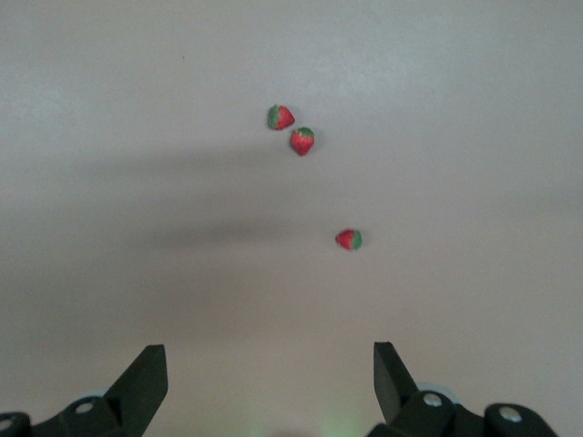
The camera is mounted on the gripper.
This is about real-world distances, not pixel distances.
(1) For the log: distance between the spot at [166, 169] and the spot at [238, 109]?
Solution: approx. 135 mm
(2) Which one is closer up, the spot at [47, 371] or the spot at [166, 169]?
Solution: the spot at [166, 169]
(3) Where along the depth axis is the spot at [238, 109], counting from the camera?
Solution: approx. 478 mm
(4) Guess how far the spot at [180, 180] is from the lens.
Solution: approx. 509 mm
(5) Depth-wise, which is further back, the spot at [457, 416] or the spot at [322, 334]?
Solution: the spot at [322, 334]
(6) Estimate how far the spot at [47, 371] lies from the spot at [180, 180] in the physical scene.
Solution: approx. 435 mm
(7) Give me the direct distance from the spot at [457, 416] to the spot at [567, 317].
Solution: approx. 627 mm
